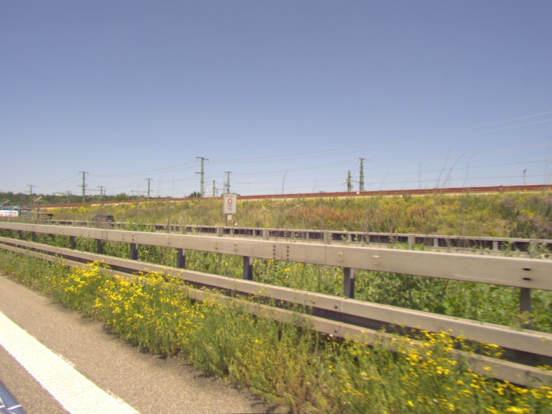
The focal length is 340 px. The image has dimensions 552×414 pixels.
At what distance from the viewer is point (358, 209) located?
3294 cm

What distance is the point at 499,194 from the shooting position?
27.8 meters

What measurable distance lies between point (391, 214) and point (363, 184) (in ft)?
181

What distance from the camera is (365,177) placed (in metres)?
80.3

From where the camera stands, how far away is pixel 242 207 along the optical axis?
140 feet

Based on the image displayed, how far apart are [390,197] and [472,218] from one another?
34.3 feet

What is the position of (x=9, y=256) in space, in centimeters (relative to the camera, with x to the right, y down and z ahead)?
(-731, 132, 910)

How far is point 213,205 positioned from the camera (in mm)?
47495

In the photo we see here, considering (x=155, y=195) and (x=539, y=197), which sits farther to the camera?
(x=539, y=197)

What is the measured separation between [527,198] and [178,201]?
46.2m

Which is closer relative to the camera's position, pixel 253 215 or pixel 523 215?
pixel 523 215

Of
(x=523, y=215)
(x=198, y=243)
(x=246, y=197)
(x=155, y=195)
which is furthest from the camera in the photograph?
(x=246, y=197)

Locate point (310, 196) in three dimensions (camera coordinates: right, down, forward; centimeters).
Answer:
(397, -115, 3992)

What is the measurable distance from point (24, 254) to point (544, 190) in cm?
3137

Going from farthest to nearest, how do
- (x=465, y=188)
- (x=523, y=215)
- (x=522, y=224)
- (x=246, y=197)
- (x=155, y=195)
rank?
(x=246, y=197) → (x=465, y=188) → (x=523, y=215) → (x=522, y=224) → (x=155, y=195)

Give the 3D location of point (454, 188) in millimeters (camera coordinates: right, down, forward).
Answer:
(15694, -1599, 31121)

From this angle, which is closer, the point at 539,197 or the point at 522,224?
the point at 522,224

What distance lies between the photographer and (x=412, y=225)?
25.1 m

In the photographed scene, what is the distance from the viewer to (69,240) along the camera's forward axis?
7369 mm

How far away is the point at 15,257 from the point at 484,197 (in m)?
30.5

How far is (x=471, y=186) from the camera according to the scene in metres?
30.4

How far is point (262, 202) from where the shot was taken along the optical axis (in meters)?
42.7

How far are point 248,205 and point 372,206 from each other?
1662 centimetres
